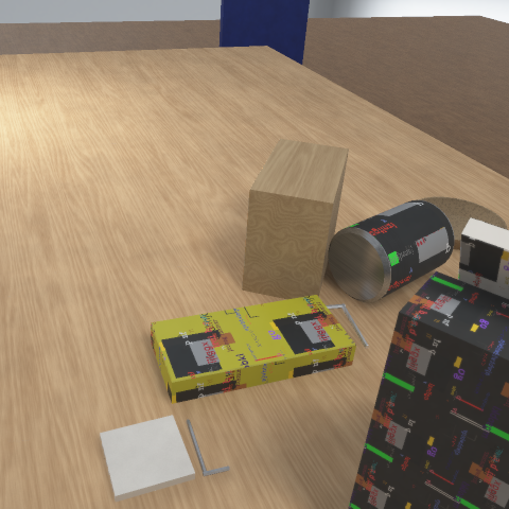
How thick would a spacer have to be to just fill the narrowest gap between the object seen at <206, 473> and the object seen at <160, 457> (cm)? 0.6 cm.
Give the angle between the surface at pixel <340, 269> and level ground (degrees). 90 degrees.
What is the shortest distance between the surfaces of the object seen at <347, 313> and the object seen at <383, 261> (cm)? 1.3 cm.
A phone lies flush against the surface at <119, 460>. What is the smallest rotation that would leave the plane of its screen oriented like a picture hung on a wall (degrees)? 90 degrees.
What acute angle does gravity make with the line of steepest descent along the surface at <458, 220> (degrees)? 88 degrees.
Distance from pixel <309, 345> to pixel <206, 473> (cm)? 13.5 cm.
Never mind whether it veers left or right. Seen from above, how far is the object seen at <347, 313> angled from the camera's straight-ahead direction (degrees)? 16 degrees.
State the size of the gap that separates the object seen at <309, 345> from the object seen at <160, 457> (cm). 1.5 cm.
